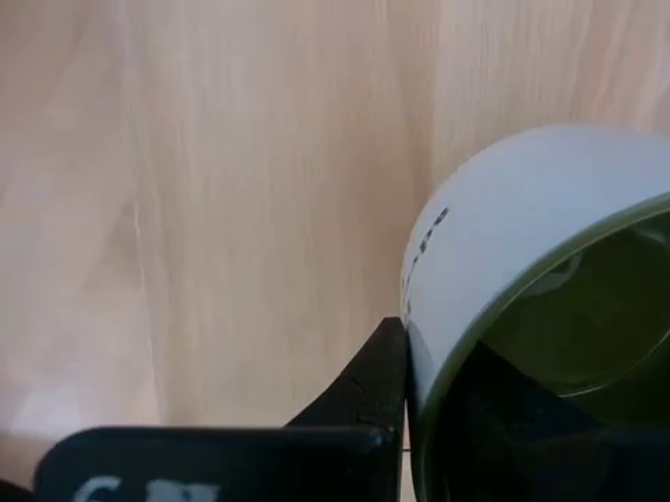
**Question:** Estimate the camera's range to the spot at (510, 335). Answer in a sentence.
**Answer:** From the viewpoint of this photo, the spot at (510, 335) is 0.138 metres away.

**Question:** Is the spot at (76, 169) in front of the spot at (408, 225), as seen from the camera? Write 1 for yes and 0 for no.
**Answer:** 0

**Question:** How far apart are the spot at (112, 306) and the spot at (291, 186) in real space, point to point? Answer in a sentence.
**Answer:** The vector from the spot at (112, 306) to the spot at (291, 186) has a length of 0.123 metres.

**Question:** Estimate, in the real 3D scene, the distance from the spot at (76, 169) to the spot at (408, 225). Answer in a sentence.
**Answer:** The segment joining the spot at (76, 169) and the spot at (408, 225) has a length of 0.158 metres.

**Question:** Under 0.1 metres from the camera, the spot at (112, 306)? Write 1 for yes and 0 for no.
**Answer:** 0

